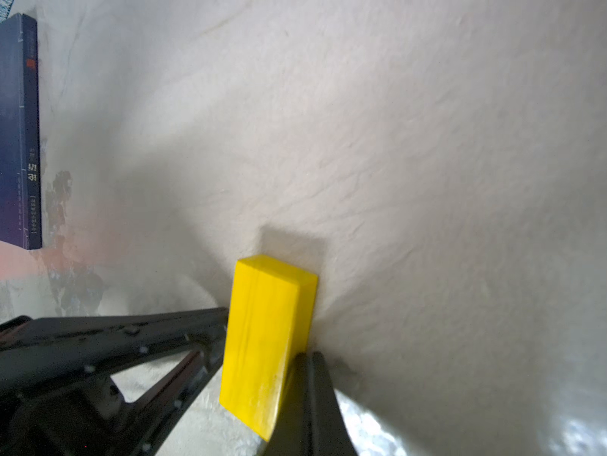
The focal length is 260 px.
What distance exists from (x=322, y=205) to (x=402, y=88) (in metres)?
0.043

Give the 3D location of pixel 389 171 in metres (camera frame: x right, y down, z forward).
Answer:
(0.028, -0.017, 0.081)

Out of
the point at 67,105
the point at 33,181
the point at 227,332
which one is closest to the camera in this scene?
the point at 227,332

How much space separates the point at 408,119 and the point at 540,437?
8.9 centimetres

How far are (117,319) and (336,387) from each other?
9.0 cm

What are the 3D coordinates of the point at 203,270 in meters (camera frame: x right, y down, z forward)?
(-0.049, 0.019, 0.128)

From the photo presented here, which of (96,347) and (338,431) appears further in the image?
(96,347)

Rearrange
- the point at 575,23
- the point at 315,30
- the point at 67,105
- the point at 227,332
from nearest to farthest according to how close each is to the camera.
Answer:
the point at 575,23
the point at 315,30
the point at 227,332
the point at 67,105

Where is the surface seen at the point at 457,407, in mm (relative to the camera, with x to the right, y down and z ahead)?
(47, 51, 77)

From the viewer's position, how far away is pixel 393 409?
8.7cm

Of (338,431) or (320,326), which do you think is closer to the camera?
(338,431)

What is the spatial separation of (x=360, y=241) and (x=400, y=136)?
0.111 ft

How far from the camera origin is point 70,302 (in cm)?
21.9

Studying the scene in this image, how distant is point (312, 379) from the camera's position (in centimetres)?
8.1

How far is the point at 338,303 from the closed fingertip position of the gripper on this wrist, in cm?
2.6

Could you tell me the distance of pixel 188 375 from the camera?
11.5 centimetres

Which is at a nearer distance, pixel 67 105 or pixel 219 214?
pixel 219 214

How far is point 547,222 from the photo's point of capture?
0.063 meters

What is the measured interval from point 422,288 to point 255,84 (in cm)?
9.5

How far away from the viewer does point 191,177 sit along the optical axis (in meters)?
0.128

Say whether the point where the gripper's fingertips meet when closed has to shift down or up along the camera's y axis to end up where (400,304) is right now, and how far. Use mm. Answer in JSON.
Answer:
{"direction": "up", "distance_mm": 27}

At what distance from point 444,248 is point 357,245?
0.027 meters

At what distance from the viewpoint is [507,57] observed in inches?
2.55

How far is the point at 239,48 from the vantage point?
0.108 metres

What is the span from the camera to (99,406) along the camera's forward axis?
0.099m

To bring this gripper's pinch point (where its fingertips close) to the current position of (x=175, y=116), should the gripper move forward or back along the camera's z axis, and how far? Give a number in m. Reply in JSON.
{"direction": "forward", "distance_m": 0.036}

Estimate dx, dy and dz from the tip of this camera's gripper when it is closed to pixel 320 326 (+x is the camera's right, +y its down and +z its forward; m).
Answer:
(0.003, -0.015, 0.003)
